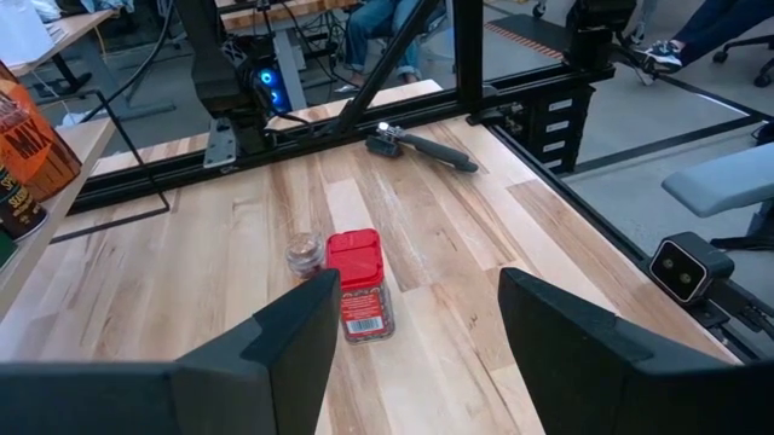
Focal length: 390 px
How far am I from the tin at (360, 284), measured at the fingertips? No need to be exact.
205 mm.

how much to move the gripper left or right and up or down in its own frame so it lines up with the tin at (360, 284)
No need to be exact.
Left by 33 mm; down by 97 mm.

